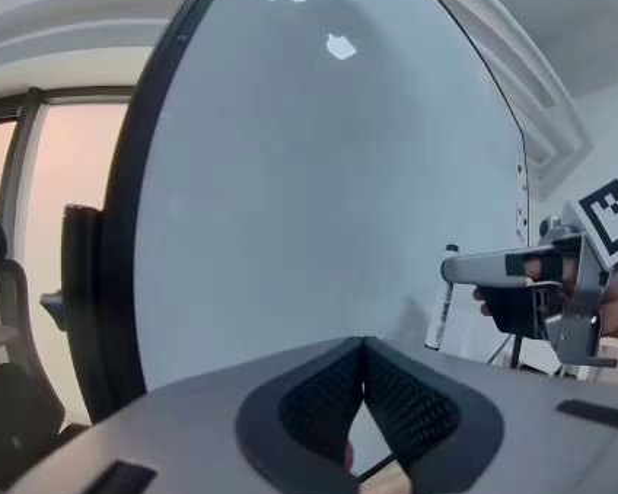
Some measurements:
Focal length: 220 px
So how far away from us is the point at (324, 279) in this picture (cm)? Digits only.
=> 18.1
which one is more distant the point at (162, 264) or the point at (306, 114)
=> point at (306, 114)
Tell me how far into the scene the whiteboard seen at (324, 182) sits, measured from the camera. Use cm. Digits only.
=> 17.5
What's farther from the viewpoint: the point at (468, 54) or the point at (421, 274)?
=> point at (468, 54)
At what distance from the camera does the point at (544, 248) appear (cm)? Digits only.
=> 11.2
